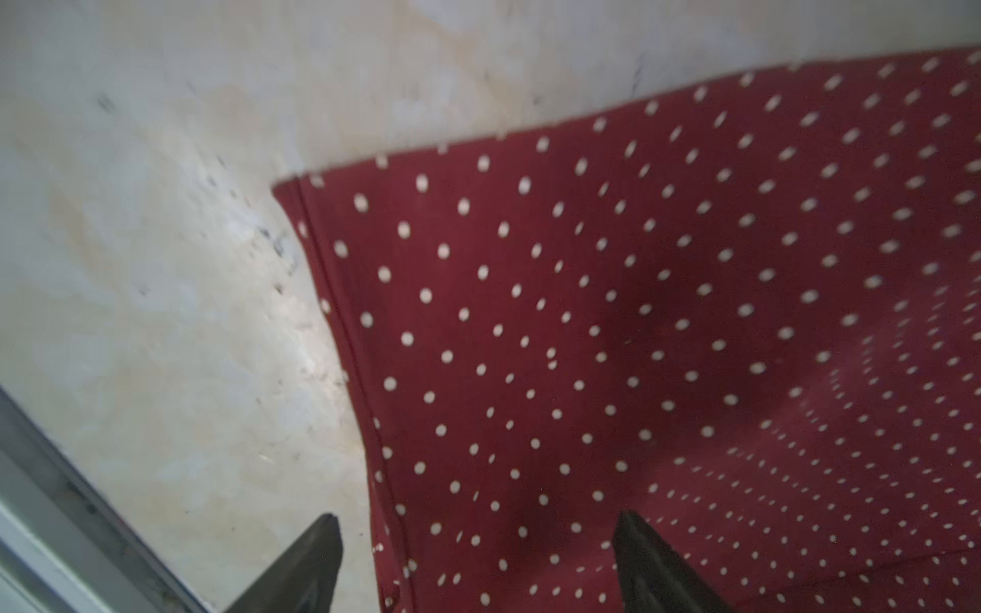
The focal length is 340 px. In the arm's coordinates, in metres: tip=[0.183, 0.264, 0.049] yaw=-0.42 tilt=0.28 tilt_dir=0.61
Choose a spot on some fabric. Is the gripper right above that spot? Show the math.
Fabric: at (649, 307)
Spot straight below the gripper: (475, 452)
Error right in the picture ~ 0.060 m
Error up in the picture ~ 0.047 m
Picture right, in the arm's axes = (cos(yaw), sin(yaw)) = (cos(-0.42), sin(-0.42)) = (0.913, -0.408)
Picture up, in the arm's axes = (-sin(yaw), cos(yaw)) = (0.408, 0.913)
Move = error right * picture right + error up * picture up = 0.060 * (0.913, -0.408) + 0.047 * (0.408, 0.913) = (0.074, 0.018) m
New position = tip + move = (0.183, 0.264) + (0.074, 0.018) = (0.257, 0.282) m
Distance to move = sqrt(0.074**2 + 0.018**2) = 0.076 m
Lined up (within 0.02 m)? 0.076 >= 0.02, so no
